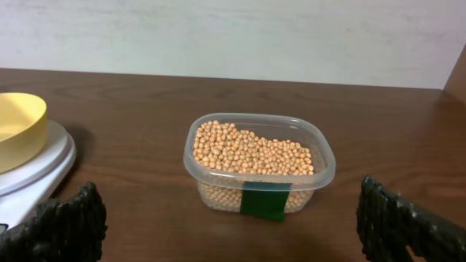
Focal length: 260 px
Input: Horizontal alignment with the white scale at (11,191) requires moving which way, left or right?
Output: Left.
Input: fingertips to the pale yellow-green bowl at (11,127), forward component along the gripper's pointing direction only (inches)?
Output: 8.6 in.
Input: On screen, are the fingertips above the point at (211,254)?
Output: Yes.
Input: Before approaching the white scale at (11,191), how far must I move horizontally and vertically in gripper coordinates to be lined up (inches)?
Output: 8.9 in left and 4.3 in down.
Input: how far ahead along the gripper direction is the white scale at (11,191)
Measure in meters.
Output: 0.137 m.
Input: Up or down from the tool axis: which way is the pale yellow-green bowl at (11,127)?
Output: Down.
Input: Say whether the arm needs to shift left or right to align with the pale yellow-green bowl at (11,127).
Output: Left.
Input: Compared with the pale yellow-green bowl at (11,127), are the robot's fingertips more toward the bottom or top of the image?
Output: Bottom.
